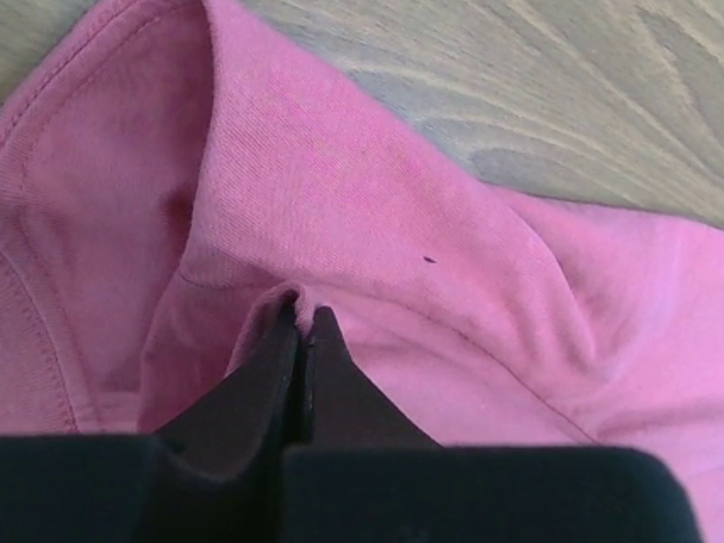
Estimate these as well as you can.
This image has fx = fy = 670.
Query: does the camera sit more than 30 cm from the surface at (85, 106)
Answer yes or no.
Result: no
Query: I need to know if the surface at (231, 348) is closer than 50 cm to the camera. Answer yes or no.
Result: yes
Query: How much distance separates the camera from the surface at (650, 187)?
Result: 27.3 cm
Query: Is the surface at (555, 365) out past 50 cm from the camera? Answer yes or no.
Result: no
Query: distance the surface at (85, 106) and the surface at (570, 542)
Result: 14.9 cm
Query: need distance the surface at (68, 245) to the surface at (650, 187)
Result: 22.2 cm
Query: I want to know how far the surface at (570, 542) is from the camera.
Result: 3.1 cm
Query: Roughly how far is the surface at (19, 212) from the surface at (231, 348) in the actual scene?
Result: 6.9 cm
